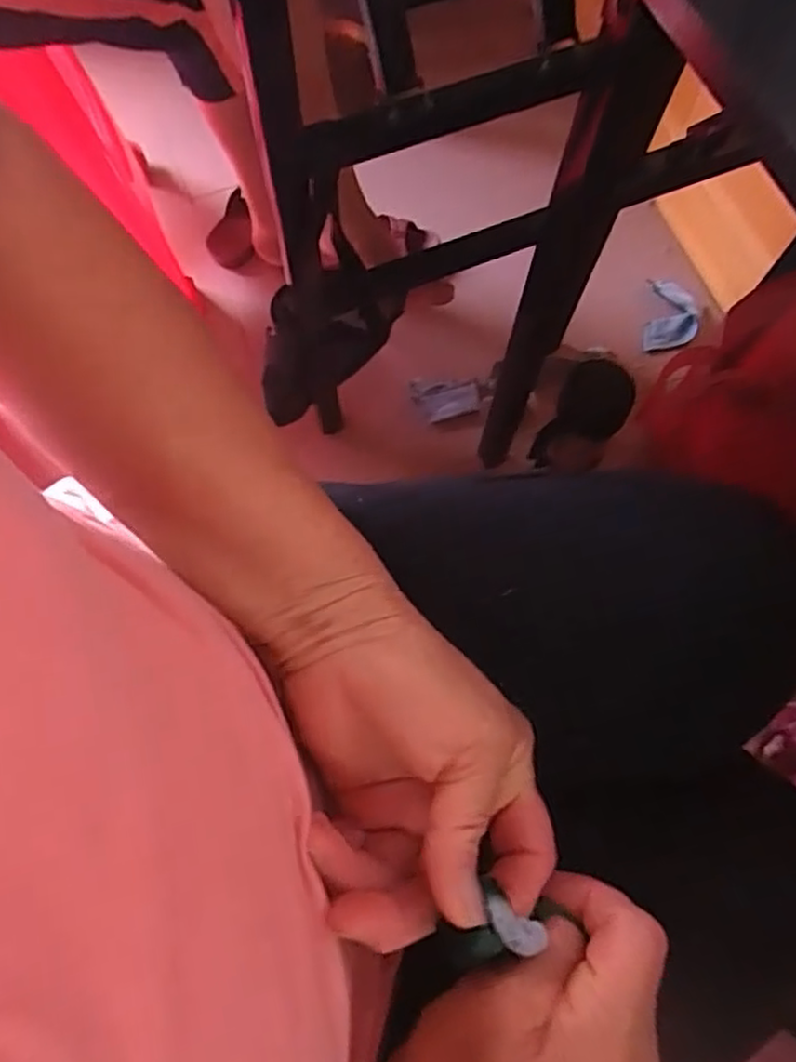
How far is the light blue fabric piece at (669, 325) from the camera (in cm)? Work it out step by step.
Edge pixels: (669, 281), (669, 351)
Physical size ≈ 10.8 cm
Size in pixels = 351 − 281 = 70 px
Focal length ≈ 710 px
Depth = focal length × physical size ÷ size in pixels = 710 × 10.8 ÷ 70 = 109.5 cm
